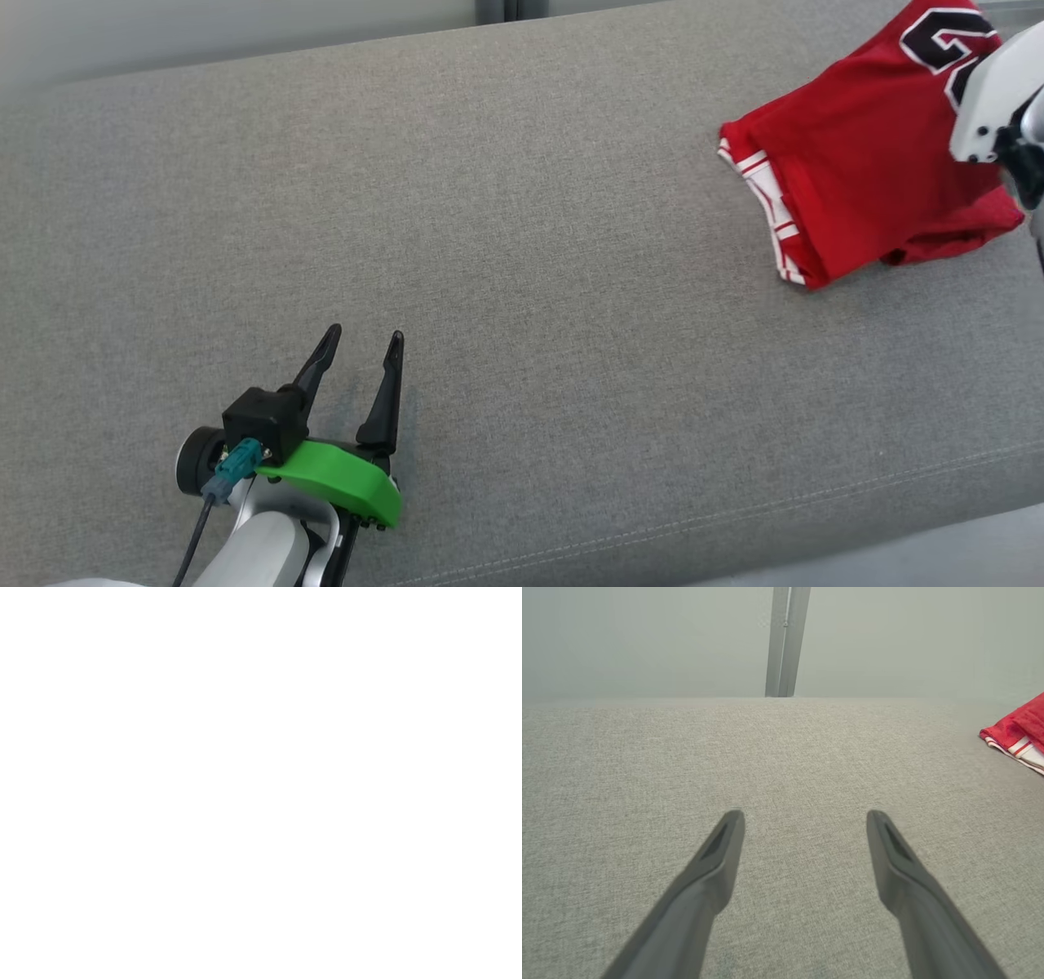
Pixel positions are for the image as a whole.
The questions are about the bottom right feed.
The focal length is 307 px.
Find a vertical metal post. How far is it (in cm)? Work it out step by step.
Position in the image: (785, 640)
Edge pixels: (769, 640), (801, 643)
Span in pixels = sqrt((801 - 769)^2 + (643 - 640)^2) = 32 px
Actual span: about 6.9 cm
Depth = focal length * actual span / span in pixels = 307 * 6.9 / 32 = 66.2 cm
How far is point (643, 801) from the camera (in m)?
0.210
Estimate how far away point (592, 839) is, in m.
0.181
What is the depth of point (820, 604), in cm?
61.6
